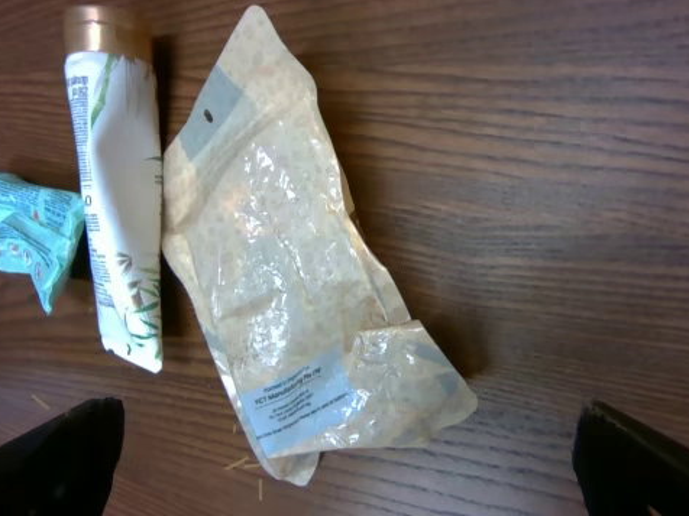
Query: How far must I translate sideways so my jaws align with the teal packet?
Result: left: 22.4 cm
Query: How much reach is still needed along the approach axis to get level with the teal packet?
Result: 23.2 cm
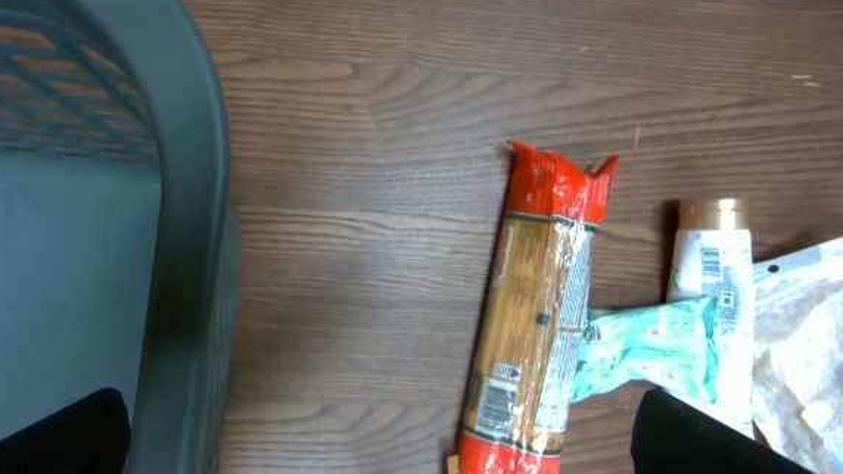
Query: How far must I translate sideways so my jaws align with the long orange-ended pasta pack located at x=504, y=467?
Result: right: 10.5 cm
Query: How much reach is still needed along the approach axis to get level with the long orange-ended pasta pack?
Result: 19.2 cm
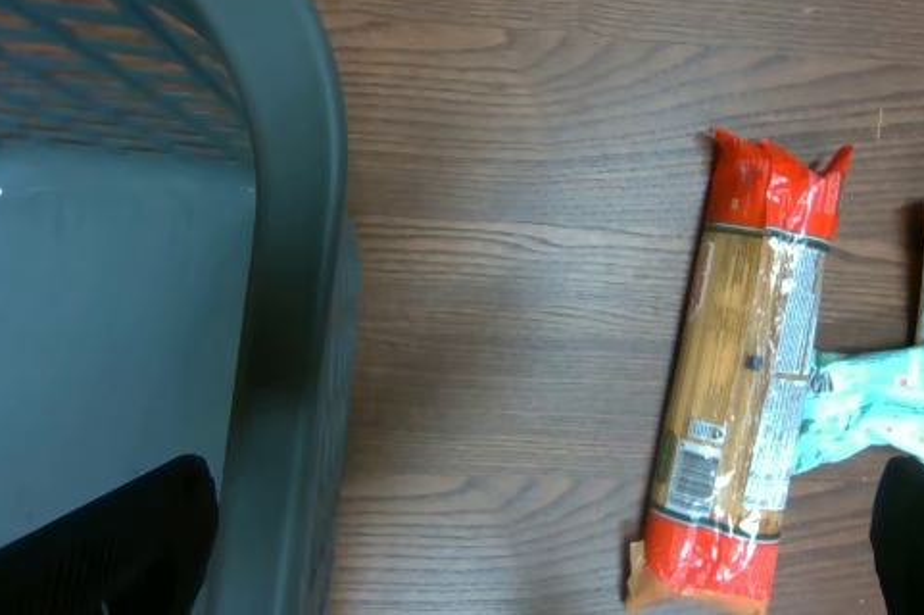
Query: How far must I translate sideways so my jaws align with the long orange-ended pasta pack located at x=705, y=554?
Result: right: 10.4 cm
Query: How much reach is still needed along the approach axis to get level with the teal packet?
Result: 24.4 cm
